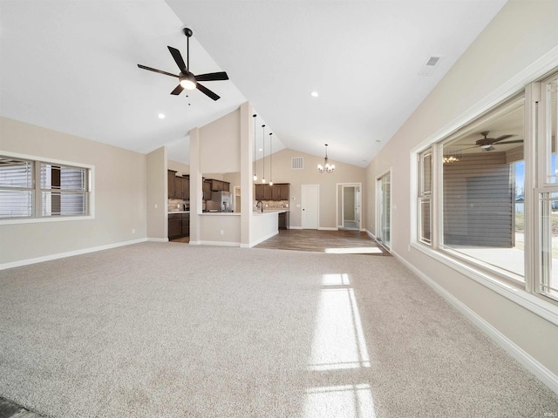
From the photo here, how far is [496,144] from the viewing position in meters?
2.36

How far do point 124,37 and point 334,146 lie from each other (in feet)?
19.6

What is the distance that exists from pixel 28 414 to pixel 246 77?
185 inches

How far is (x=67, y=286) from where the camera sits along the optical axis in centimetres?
318

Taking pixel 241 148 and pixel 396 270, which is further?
pixel 241 148

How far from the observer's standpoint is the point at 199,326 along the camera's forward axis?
2.12 meters

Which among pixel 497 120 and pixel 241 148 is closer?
pixel 497 120

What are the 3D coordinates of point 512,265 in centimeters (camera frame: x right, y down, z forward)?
(213, 51, 204)

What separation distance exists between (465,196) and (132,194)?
7824mm

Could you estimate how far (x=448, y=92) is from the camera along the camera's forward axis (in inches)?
103

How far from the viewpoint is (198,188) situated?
6.56 m

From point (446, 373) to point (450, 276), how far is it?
146cm

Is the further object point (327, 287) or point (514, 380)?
point (327, 287)

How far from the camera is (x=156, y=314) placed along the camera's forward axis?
234cm

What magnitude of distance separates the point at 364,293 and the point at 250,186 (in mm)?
4070

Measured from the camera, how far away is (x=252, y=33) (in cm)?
283

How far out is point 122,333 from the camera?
198 centimetres

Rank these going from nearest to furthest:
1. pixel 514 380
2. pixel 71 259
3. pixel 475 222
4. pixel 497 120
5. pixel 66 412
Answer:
pixel 66 412 < pixel 514 380 < pixel 497 120 < pixel 475 222 < pixel 71 259

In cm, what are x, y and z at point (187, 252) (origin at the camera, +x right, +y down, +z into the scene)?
(-222, 106, 539)

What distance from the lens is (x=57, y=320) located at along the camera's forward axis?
222 centimetres

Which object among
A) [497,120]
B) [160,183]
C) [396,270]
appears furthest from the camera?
[160,183]

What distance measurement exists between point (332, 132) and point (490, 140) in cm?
396

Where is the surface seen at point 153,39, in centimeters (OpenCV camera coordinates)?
(-193, -261, 344)
